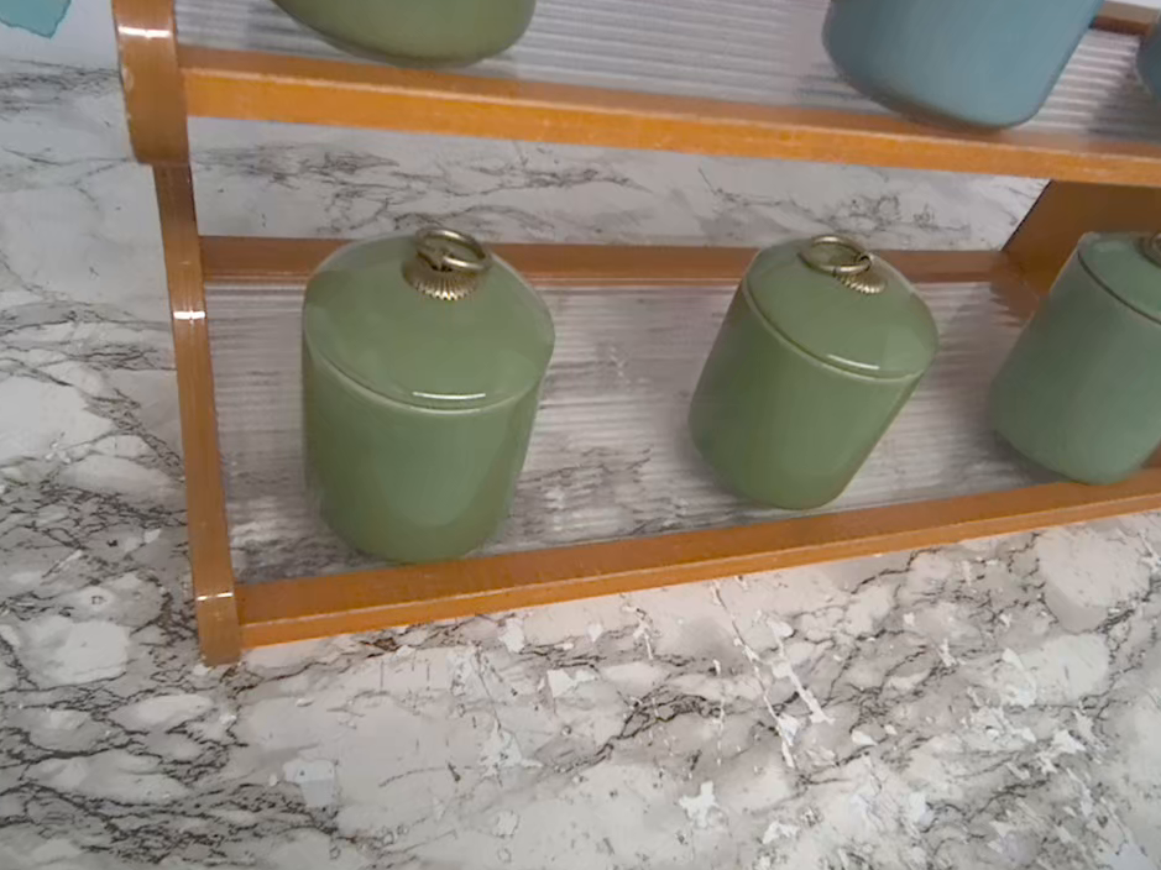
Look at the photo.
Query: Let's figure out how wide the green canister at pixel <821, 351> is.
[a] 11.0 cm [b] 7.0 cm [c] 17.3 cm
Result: [b] 7.0 cm
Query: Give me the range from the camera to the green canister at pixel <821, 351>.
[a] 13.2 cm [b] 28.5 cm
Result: [b] 28.5 cm
